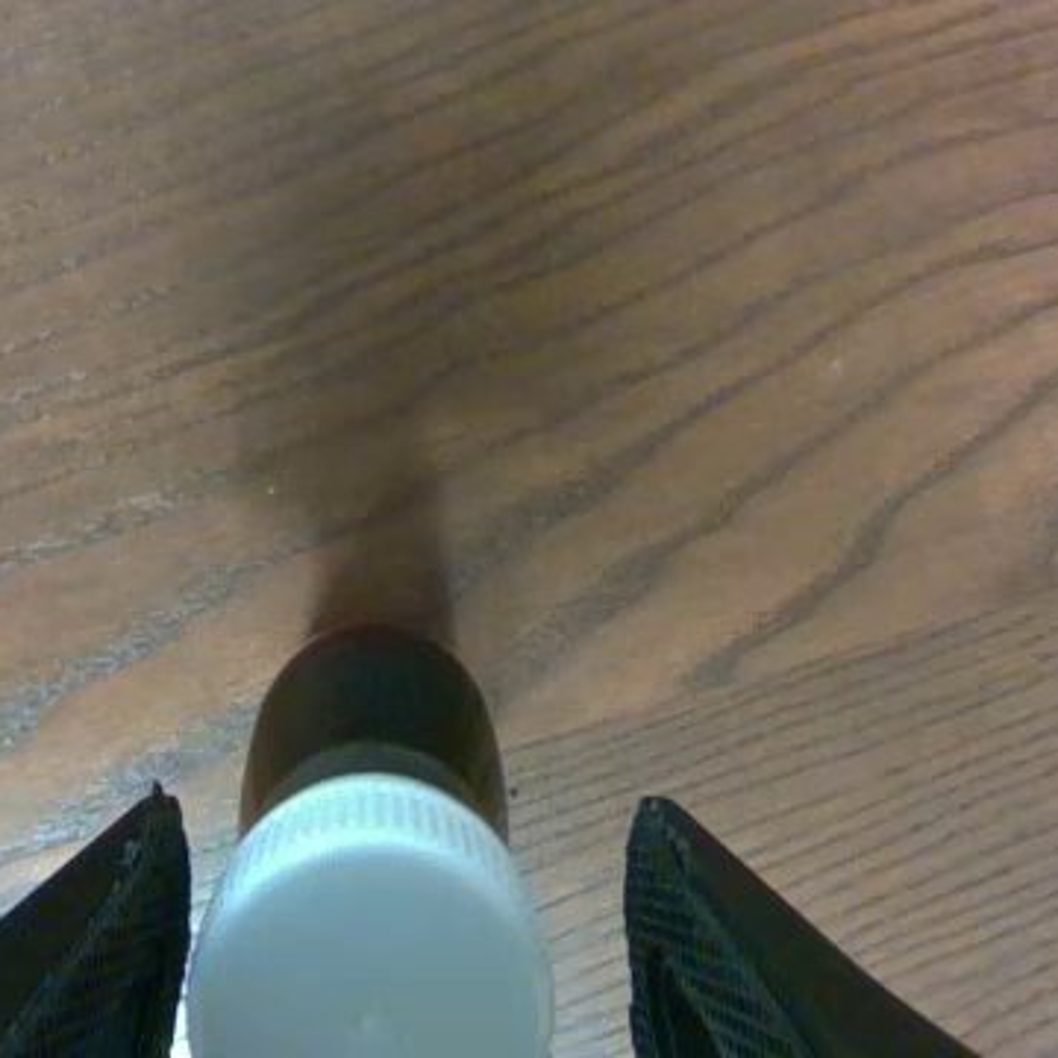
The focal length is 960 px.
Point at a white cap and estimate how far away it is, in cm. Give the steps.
Location: (371, 941)
Endpoints: (207, 915), (533, 915)
Size in the image = 533 - 207 = 326 px
True size ~ 2.6 cm
Depth = focal length * true size / size in the image = 960 * 2.6 / 326 = 7.7 cm
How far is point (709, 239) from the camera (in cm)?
19.2
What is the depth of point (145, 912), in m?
0.08
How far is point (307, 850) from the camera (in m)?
0.07
